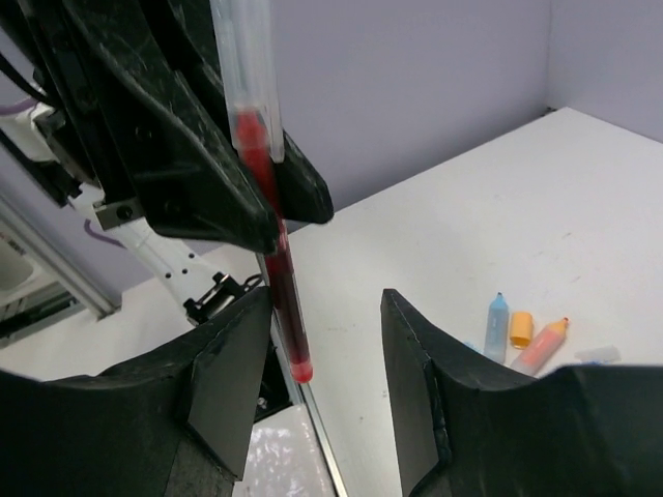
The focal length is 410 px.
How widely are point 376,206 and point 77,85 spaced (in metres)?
0.649

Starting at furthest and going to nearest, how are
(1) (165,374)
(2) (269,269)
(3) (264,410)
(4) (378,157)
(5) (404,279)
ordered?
(4) (378,157), (5) (404,279), (3) (264,410), (2) (269,269), (1) (165,374)

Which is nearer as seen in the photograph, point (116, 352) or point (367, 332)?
point (367, 332)

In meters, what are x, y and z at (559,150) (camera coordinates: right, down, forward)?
(0.404, -0.175, 0.742)

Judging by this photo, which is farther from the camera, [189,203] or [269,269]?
[189,203]

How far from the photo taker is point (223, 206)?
5.07 inches

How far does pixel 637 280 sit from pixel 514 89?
50.1 centimetres

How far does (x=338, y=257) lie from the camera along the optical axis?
699 mm

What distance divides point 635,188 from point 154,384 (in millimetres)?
749

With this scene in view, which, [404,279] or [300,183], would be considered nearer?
[300,183]

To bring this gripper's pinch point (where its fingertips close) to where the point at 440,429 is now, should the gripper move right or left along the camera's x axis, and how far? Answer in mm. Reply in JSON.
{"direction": "right", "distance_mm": 21}

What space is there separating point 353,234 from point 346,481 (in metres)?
0.405

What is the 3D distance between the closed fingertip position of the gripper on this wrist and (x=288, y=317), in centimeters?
1.5

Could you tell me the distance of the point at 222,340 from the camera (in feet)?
0.311

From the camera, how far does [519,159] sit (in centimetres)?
75.4

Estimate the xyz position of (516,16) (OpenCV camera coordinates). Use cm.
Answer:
(33.1, -43.2, 75.7)

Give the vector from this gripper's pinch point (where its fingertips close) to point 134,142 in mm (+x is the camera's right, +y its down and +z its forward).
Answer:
(-71, -58, 1)

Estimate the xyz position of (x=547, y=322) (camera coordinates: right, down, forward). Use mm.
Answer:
(257, 96, 502)

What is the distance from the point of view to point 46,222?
2.164ft

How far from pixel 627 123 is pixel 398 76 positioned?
423mm

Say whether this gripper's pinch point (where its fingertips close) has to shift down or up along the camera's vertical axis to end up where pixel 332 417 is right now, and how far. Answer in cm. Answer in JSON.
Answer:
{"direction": "down", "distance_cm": 19.0}

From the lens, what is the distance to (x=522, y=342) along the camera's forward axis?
0.485 m

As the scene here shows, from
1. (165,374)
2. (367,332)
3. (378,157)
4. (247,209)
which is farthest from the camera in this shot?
(378,157)

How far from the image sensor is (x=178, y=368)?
0.250 feet

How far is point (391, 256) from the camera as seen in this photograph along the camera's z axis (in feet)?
2.183

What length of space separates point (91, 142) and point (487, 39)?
2.602 ft

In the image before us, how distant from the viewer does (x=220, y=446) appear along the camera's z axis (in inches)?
3.55
